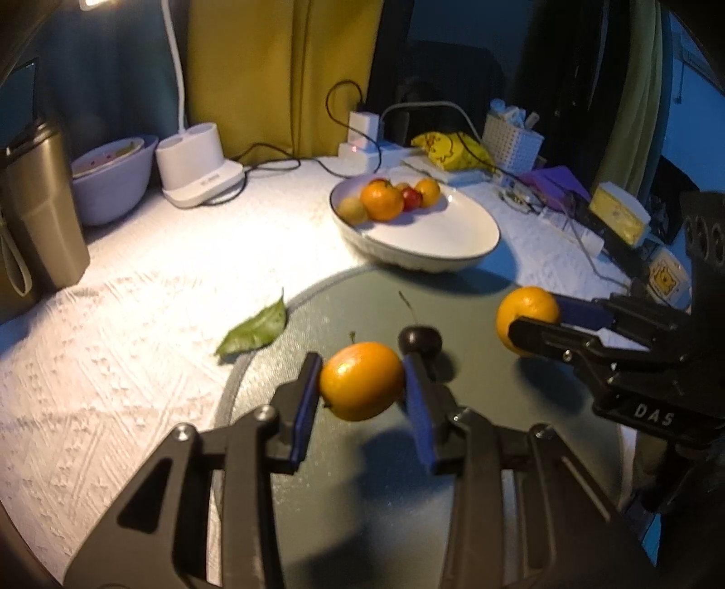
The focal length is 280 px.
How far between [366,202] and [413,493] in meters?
0.25

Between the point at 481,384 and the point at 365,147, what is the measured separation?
14.64 inches

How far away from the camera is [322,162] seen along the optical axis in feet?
1.32

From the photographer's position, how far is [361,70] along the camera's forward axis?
31.3 cm

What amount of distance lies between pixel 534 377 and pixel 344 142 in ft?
1.39

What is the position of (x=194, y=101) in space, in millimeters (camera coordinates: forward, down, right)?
(258, -259, -225)

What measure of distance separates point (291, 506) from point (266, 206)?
11.20 inches

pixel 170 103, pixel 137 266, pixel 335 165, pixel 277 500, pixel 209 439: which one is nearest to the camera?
pixel 209 439

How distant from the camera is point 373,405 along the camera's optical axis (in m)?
0.10

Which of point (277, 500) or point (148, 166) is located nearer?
point (277, 500)

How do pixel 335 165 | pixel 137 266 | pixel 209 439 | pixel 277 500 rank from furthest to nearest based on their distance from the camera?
pixel 335 165 → pixel 137 266 → pixel 277 500 → pixel 209 439

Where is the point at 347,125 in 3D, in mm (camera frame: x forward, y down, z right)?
(387, -267, -21)

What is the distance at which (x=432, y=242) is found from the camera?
0.27 m

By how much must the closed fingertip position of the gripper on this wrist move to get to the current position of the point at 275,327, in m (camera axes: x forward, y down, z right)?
(0.048, -0.012, -0.057)

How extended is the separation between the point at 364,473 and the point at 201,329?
14.1 cm

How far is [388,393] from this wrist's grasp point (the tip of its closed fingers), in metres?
0.03

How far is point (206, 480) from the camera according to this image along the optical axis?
6.0cm

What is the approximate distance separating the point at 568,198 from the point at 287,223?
1.539 ft

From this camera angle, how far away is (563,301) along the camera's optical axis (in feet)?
0.48

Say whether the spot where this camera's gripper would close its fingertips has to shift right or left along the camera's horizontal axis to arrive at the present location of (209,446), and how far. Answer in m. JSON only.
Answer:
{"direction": "left", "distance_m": 0.046}

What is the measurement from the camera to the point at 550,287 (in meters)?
0.26

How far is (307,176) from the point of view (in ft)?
1.18

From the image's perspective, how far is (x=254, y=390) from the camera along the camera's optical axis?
14.7cm

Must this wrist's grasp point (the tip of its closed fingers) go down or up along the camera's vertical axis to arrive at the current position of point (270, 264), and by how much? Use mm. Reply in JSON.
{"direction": "up", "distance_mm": 59}

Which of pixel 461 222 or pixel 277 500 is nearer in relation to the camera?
pixel 277 500

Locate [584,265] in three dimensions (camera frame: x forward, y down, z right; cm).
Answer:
(30.5, -4.0, 32.4)

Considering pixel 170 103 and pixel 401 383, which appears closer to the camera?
pixel 401 383
